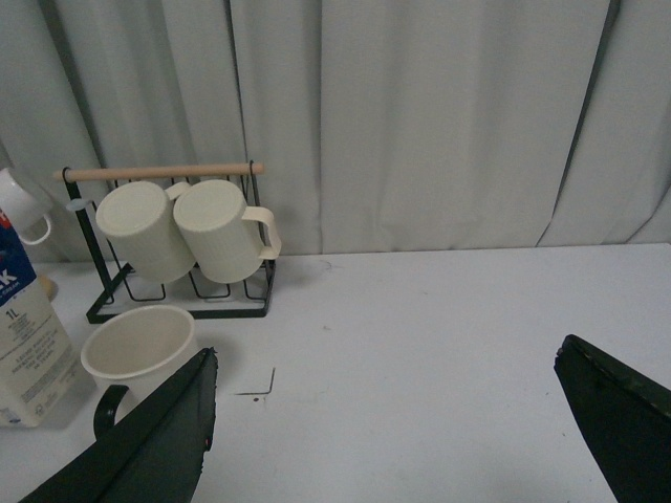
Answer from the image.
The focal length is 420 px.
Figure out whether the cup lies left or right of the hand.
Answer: left
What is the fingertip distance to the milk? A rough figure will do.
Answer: 0.35 m
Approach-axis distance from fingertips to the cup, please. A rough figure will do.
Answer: 0.23 m
